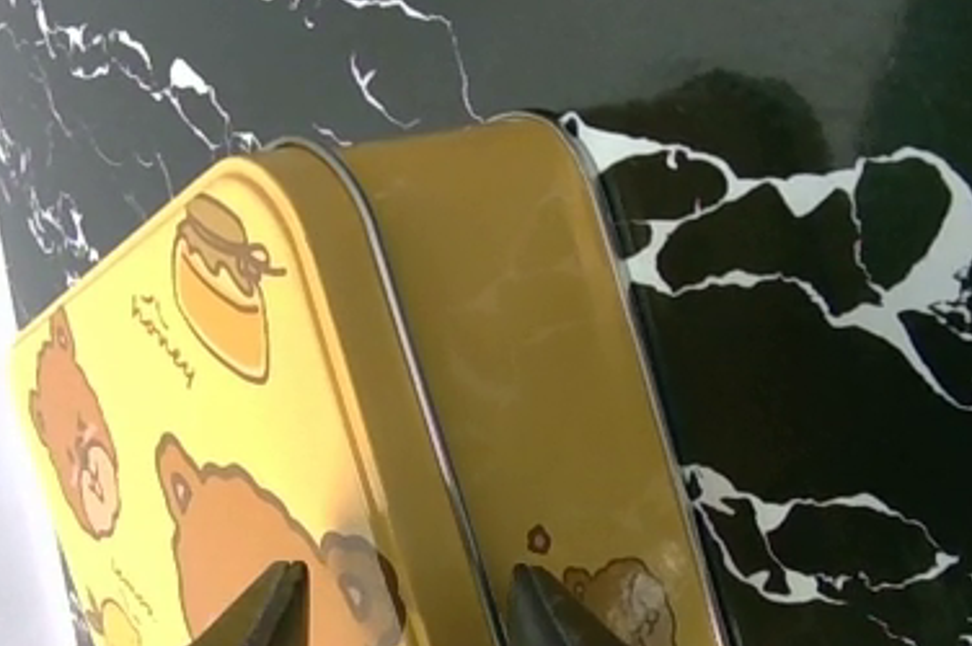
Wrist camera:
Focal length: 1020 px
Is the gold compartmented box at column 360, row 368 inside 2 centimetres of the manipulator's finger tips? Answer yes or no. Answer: No.
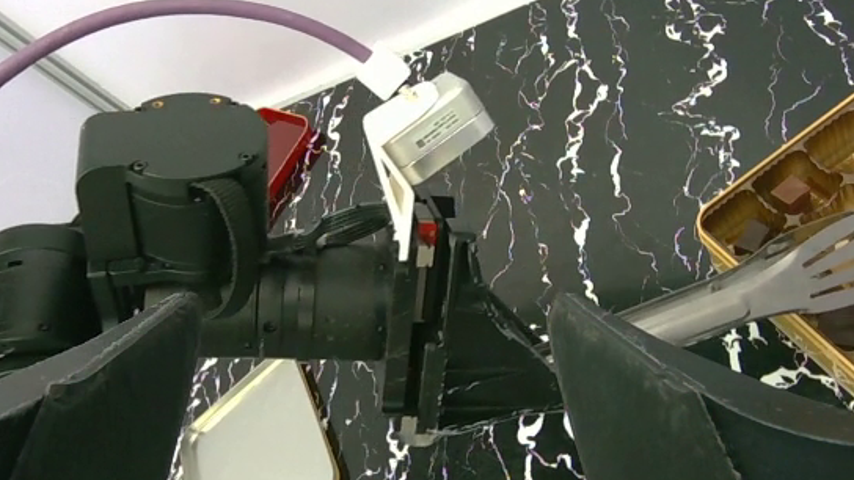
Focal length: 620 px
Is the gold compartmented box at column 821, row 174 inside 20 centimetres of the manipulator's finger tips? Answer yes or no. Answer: No.
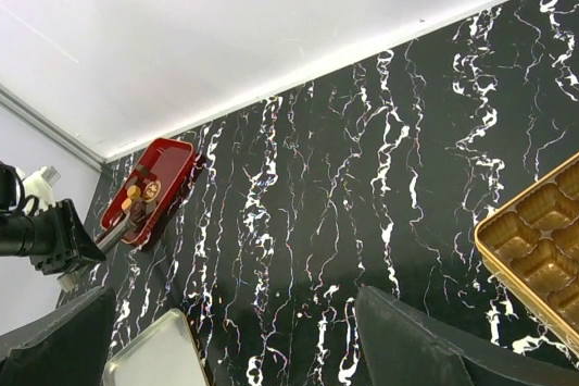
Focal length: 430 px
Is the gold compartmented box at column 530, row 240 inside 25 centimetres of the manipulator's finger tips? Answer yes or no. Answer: No.
